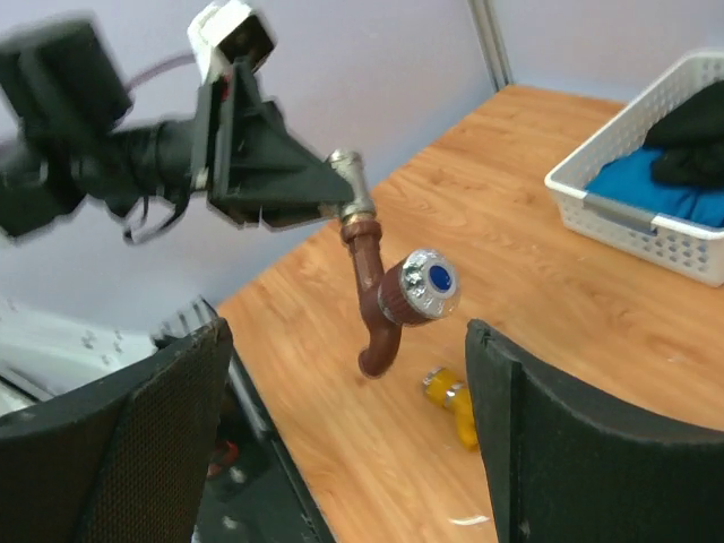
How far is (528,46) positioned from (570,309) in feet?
1.85

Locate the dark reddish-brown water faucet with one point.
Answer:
(378, 308)

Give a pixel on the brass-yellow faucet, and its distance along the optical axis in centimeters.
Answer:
(451, 399), 49.0 centimeters

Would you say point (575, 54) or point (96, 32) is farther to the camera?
point (575, 54)

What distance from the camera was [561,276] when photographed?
57.3 centimetres

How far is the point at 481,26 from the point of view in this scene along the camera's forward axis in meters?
0.91

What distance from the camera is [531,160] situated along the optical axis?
0.75 metres

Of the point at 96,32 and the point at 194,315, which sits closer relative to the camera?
the point at 96,32

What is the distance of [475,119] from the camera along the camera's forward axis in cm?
90.8

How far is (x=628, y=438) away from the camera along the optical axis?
2.36 inches

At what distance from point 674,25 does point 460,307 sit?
47.2 cm

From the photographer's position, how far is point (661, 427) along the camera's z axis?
71 millimetres

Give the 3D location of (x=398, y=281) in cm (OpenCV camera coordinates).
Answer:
(1.9, 0.5, 25.2)

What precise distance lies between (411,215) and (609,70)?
0.39 metres

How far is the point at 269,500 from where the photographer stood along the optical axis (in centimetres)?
53.2

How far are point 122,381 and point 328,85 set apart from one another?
80.0cm

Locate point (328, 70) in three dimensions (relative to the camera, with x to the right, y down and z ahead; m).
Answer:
(-0.056, -0.336, 0.812)

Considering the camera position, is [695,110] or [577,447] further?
[695,110]

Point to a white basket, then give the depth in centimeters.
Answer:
[631,217], 48.4 centimeters

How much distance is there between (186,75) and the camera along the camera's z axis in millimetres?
717
